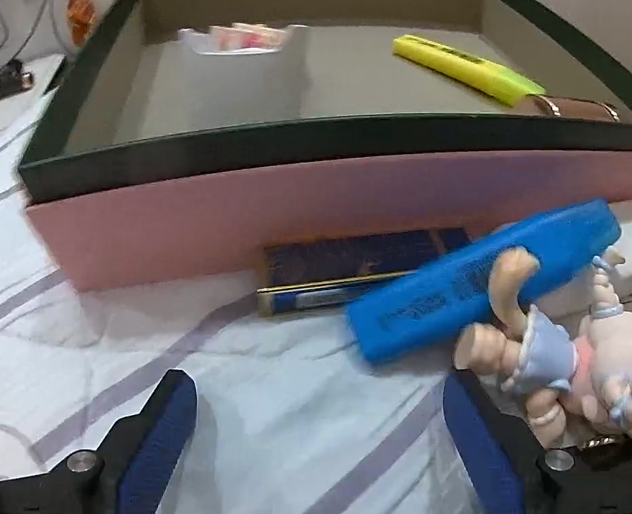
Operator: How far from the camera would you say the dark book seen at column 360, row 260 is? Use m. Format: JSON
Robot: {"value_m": 0.141}
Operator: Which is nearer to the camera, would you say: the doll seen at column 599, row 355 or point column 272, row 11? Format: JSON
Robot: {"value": "doll seen at column 599, row 355"}
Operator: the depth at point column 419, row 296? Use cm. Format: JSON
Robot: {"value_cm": 12.2}
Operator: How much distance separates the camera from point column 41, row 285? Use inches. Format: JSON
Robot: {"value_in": 5.5}
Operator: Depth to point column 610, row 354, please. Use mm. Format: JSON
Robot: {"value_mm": 96}
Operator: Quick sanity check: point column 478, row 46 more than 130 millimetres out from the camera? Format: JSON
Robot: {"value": true}
